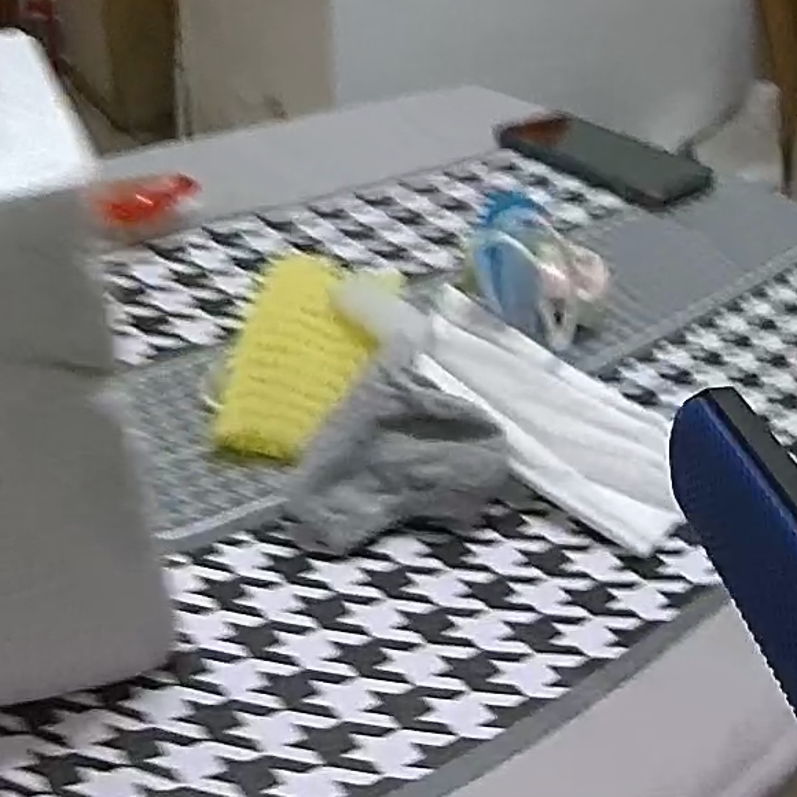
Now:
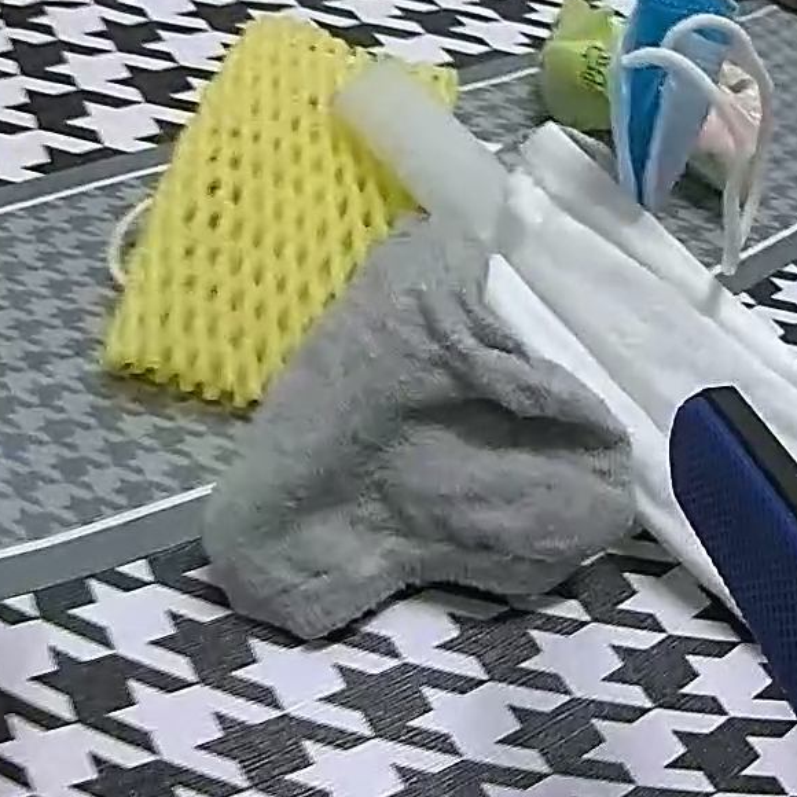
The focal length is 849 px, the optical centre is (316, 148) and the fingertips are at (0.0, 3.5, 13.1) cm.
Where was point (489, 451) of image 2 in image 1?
[427, 440]
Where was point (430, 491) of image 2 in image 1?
[397, 460]
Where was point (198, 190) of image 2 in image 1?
[254, 360]
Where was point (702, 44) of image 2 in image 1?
[521, 228]
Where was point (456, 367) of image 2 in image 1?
[402, 396]
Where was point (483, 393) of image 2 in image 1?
[419, 410]
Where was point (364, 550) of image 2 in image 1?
[367, 501]
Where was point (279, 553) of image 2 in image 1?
[320, 502]
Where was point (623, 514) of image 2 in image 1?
[502, 466]
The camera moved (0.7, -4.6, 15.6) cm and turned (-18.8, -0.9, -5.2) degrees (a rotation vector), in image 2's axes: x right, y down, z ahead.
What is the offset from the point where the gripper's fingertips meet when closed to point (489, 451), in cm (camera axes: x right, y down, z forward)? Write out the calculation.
Same point in image 1: (427, 440)
Lens distortion: noticeable, but triangulation still works here
Corrected for the turn = (427, 440) rotated by (18.8, 0.9, 5.2) degrees = (421, 160)
Disparity in y = 160 − 451 = -291 px
Pixels from centre = 160 − 148 = 12 px
Depth = (focal length × move down − pixels from centre × move ahead) ÷ disparity = (849 × (-4.6) − 12 × 15.6) ÷ (-291) = (-3905.4 − 187.2) ÷ (-291) = -4092.6 ÷ (-291) = 14.1 cm
Right of the camera ≈ 3.0 cm
Down from the camera ≈ 5.3 cm
Offset = (right, down, depth) − fingertips = (3.0, 5.3, 14.1) − (0.0, 3.5, 13.1) = (3.0, 1.8, 1.0) cm
Would closing now pinch that exact spot? no
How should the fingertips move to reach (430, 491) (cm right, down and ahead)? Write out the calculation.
Same point in image 1: (397, 460)
Lens distortion: noticeable, but triangulation still works here
Corrected for the turn = (397, 460) rotated by (18.8, 0.9, 5.2) degrees = (390, 175)
Disparity in y = 175 − 491 = -316 px
Pixels from centre = 175 − 148 = 27 px
Depth = (focal length × move down − pixels from centre × move ahead) ÷ disparity = (849 × (-4.6) − 27 × 15.6) ÷ (-316) = (-3905.4 − 421.2) ÷ (-316) = -4326.6 ÷ (-316) = 13.7 cm
Right of the camera ≈ 2.0 cm
Down from the camera ≈ 5.9 cm
Offset = (right, down, depth) − fingertips = (2.0, 5.9, 13.7) − (0.0, 3.5, 13.1) = (2.0, 2.4, 0.6) cm
Would closing now pinch that exact spot? no
